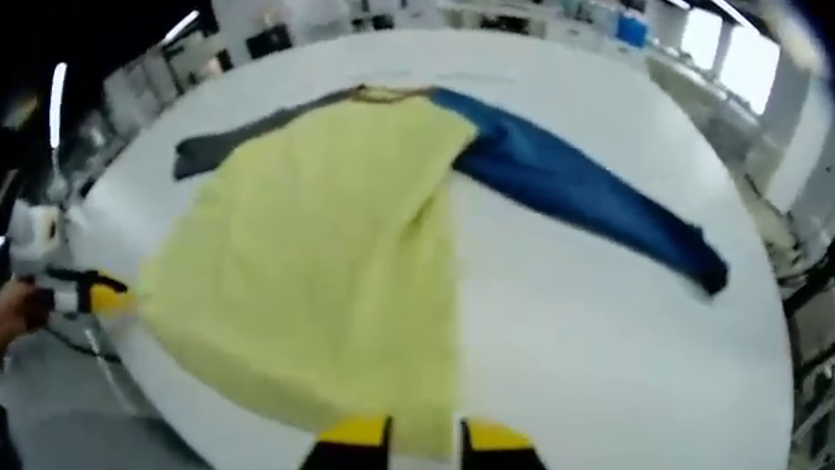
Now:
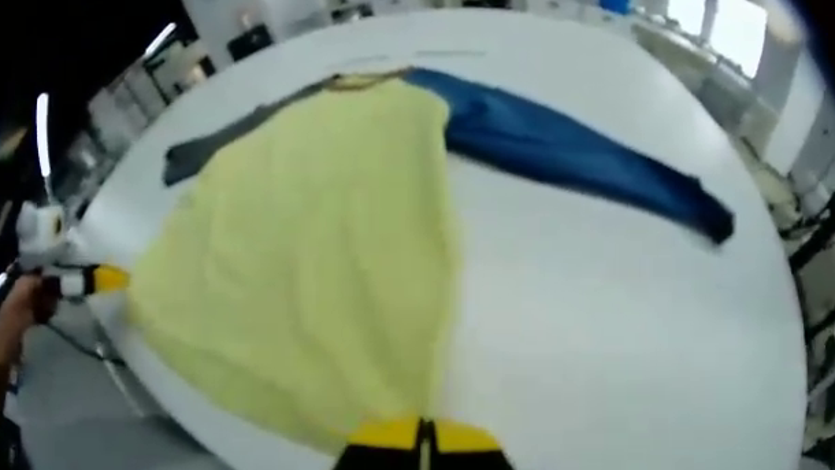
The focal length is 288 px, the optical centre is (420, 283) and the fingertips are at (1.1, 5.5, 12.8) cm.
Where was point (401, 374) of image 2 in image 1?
[414, 382]
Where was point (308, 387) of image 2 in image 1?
[326, 386]
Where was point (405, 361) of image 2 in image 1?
[418, 371]
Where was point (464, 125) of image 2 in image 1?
[483, 150]
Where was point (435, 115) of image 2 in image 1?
[457, 137]
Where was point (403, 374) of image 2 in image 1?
[416, 382]
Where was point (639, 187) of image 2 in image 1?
[641, 230]
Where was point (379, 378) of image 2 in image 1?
[393, 384]
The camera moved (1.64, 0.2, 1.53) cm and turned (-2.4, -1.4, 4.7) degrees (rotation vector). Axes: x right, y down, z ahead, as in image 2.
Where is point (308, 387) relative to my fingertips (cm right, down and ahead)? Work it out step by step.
Same point in image 1: (326, 386)
Lens distortion: too large to triangulate
Depth ~ 13.6 cm
Right of the camera ~ -5.8 cm
Down from the camera ~ 5.4 cm
From the fingertips = (right, down, depth) - fingertips = (-5.8, 5.4, 13.6) - (1.1, 5.5, 12.8) = (-6.9, -0.1, 0.8) cm
Would the fingertips close on that exact spot? no
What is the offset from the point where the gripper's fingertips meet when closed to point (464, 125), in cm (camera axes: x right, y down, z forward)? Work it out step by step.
Same point in image 1: (483, 150)
Lens distortion: significant, but it mostly cancels in the depth
With the camera's turn undone = (483, 150) rotated by (2.4, 1.4, -4.7) degrees = (480, 129)
Shift in x = 480 - 464 = 16 px
Pixels from centre = 480 - 420 = 60 px
Depth = (focal length * move right - pixels from centre * move ahead) / shift = (288 * 1.64 - 60 * 1.53) / 16 = (472.32 - 91.8) / 16 = 380.52 / 16 = 23.8 cm
Right of the camera ~ 4.2 cm
Down from the camera ~ -14.7 cm
From the fingertips = (right, down, depth) - fingertips = (4.2, -14.7, 23.8) - (1.1, 5.5, 12.8) = (3.1, -20.2, 11.0) cm
Would the fingertips close on that exact spot? no
